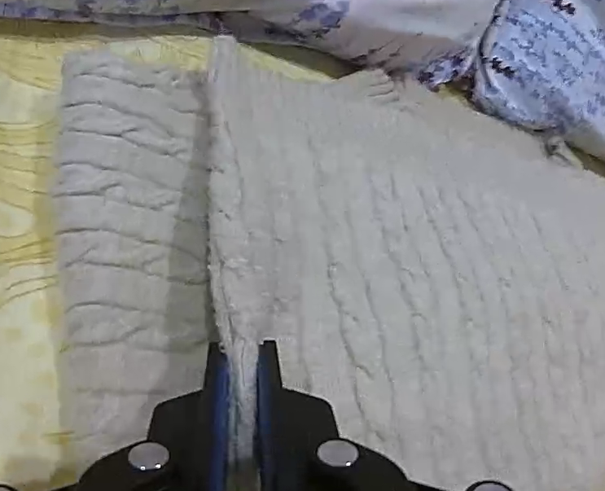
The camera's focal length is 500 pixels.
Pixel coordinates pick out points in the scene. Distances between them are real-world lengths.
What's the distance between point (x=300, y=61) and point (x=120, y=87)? 0.124 metres
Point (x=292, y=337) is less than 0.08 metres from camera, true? No
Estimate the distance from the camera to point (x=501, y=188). 0.260 metres
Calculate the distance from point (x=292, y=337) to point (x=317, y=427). 0.061 metres
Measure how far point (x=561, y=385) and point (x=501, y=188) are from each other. 0.111 metres
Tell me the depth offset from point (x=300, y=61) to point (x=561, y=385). -0.068 metres
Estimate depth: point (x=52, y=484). 0.110 metres
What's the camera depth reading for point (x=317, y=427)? 0.092 metres
